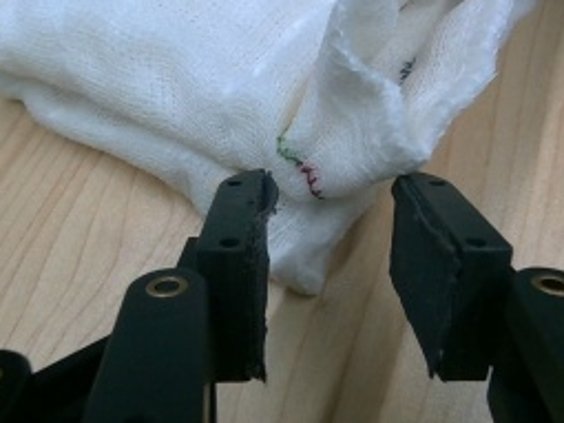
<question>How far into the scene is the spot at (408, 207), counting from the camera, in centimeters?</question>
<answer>8.9 cm</answer>
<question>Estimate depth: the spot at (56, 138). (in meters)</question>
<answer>0.148 m</answer>
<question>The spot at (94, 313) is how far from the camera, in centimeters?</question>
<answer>12.2 cm</answer>
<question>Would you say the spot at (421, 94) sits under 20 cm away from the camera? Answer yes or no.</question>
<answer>yes</answer>
